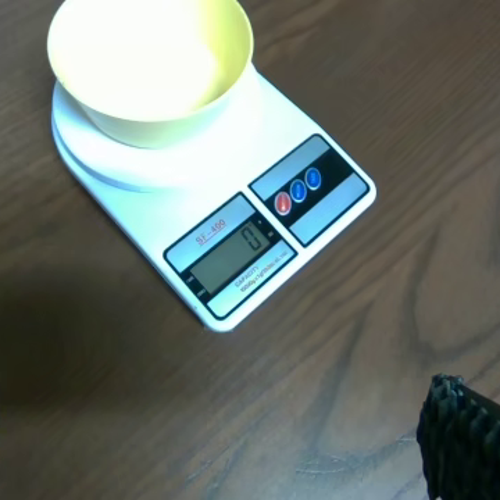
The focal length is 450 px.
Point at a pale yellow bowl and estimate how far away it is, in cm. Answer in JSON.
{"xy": [149, 56], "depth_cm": 29.9}
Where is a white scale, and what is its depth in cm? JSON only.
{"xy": [229, 203], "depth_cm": 29.1}
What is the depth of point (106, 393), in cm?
26.4
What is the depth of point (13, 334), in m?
0.275
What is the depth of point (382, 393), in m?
0.270
